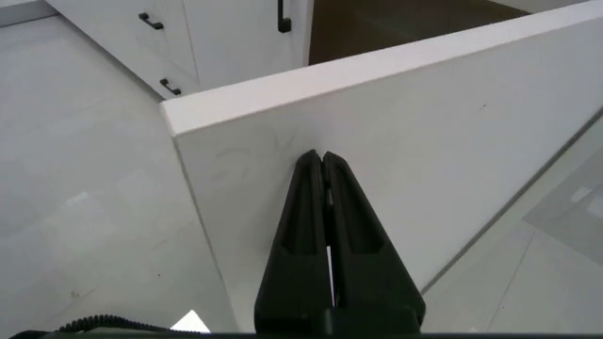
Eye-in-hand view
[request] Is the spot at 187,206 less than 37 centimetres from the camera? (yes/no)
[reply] no
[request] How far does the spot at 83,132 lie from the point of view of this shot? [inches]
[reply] ~41.4 inches
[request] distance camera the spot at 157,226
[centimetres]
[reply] ~86.2 centimetres
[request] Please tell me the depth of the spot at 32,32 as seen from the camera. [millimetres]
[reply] ~1440 millimetres
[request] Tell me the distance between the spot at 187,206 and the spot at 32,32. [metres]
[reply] ~1.322 metres
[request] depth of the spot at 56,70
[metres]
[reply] ~1.271 metres
